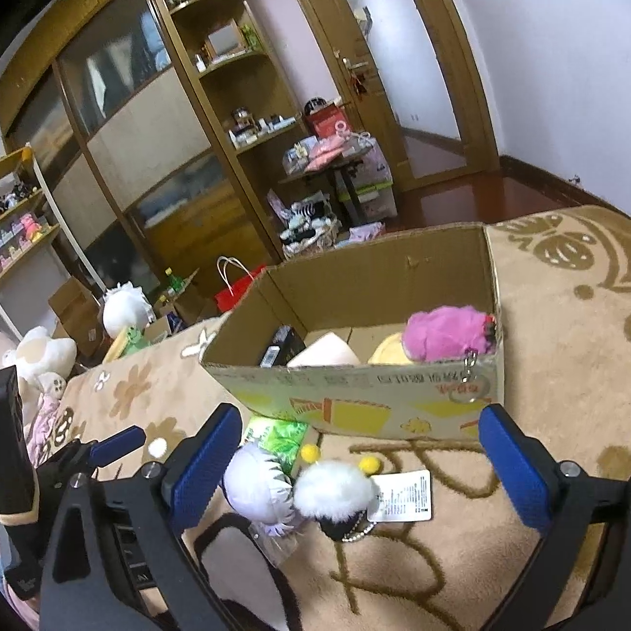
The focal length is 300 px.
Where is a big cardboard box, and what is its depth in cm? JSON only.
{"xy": [360, 290], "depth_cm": 32.0}
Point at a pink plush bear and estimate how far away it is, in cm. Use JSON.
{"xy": [446, 331], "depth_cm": 17.8}
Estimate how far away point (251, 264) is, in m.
1.482
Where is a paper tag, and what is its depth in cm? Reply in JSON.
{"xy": [403, 498], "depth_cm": 19.9}
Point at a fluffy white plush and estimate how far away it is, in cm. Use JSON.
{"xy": [330, 489], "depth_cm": 18.6}
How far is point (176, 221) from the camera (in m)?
1.294
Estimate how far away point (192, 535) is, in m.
0.220
